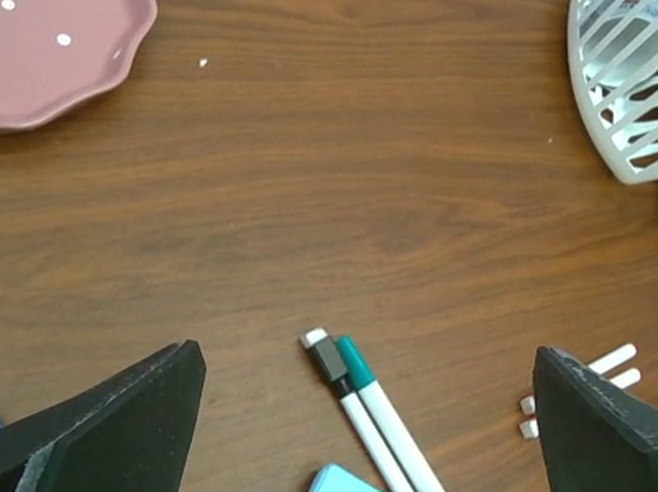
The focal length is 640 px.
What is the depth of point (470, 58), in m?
0.499
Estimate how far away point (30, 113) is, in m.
0.322
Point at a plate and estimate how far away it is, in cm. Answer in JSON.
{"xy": [13, 5], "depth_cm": 34.1}
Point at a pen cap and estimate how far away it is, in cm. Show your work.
Position in the image: (363, 378)
Endpoints: (341, 336), (365, 385)
Size in pixels = sqrt((365 - 341)^2 + (385 - 336)^2) = 55 px
True size: about 3.0 cm
Depth = focal length * true size / size in pixels = 640 * 3.0 / 55 = 34.9 cm
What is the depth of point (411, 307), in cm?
39.3
